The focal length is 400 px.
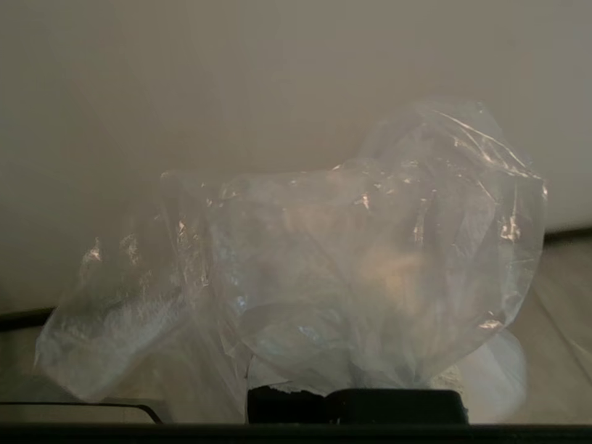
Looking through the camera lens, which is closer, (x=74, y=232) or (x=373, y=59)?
(x=373, y=59)

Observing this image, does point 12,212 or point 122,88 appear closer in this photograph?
point 122,88

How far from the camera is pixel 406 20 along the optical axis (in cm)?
48.3

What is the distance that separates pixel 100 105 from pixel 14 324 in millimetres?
602

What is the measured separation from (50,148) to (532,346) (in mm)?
913

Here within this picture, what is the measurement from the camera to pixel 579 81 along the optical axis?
0.57 meters

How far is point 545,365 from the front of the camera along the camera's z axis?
75.1cm

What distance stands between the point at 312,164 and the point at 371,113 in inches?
4.80

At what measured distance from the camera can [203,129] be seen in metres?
0.57

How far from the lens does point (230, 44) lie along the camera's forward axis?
0.49 m

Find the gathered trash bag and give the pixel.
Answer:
(333,272)

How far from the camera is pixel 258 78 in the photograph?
521mm

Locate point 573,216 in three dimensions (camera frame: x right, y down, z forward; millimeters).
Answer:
(558, -12, 794)

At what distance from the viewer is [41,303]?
850 mm

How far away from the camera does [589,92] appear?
582 mm

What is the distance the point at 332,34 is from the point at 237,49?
0.385 feet

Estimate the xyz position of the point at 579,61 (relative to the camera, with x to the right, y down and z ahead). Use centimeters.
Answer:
(39.1, -22.1, 54.4)

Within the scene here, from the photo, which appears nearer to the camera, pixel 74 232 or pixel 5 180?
pixel 5 180
